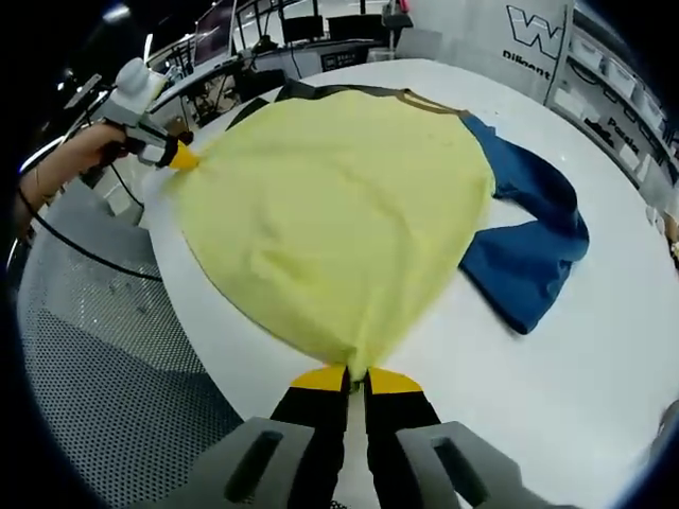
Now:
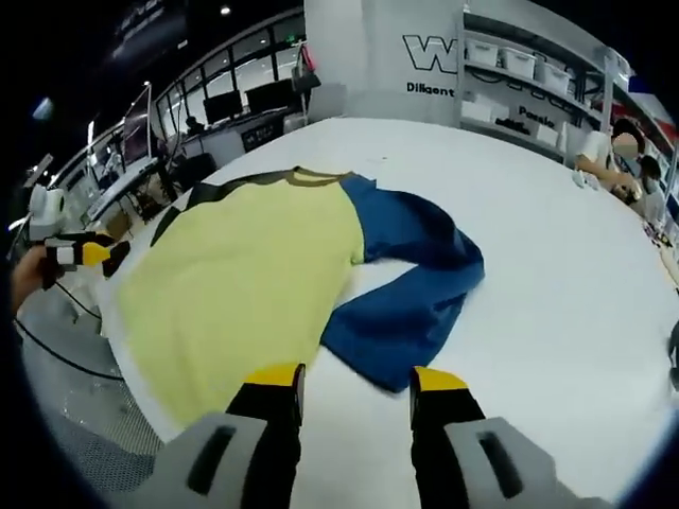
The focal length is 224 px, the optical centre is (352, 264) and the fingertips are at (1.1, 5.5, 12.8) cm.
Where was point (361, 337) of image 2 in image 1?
[496, 269]
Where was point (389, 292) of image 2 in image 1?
[524, 233]
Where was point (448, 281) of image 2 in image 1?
[563, 245]
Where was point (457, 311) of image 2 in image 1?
[566, 276]
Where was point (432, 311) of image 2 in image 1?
[558, 265]
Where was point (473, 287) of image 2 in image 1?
[578, 261]
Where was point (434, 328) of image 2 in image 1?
[554, 282]
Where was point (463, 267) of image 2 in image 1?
[574, 238]
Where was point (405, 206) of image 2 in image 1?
[526, 161]
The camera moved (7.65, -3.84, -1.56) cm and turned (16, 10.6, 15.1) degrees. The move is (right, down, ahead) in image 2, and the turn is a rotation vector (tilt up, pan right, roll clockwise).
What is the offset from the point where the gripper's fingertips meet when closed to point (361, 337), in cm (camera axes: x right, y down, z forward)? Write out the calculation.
Same point in image 1: (496, 269)
Lens distortion: too large to triangulate
Estimated depth ≈ 17.4 cm
Right of the camera ≈ 0.8 cm
Down from the camera ≈ 5.9 cm
Offset = (right, down, depth) − fingertips = (0.8, 5.9, 17.4) − (1.1, 5.5, 12.8) = (-0.3, 0.4, 4.6) cm
Between the fingers? no
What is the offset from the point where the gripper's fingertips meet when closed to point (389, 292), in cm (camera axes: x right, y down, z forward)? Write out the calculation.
Same point in image 1: (524, 233)
Lens distortion: too large to triangulate
Estimated depth ≈ 19.7 cm
Right of the camera ≈ 3.4 cm
Down from the camera ≈ 2.4 cm
Offset = (right, down, depth) − fingertips = (3.4, 2.4, 19.7) − (1.1, 5.5, 12.8) = (2.3, -3.1, 6.9) cm
Between the fingers? no
